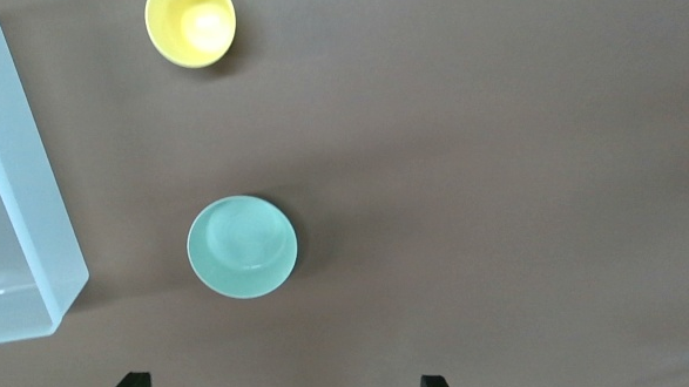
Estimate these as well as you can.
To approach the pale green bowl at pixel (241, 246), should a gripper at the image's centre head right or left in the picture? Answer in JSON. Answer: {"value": "left"}
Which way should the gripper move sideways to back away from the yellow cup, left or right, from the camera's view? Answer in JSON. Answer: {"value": "right"}
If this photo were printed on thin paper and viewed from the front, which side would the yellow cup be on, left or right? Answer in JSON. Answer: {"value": "left"}
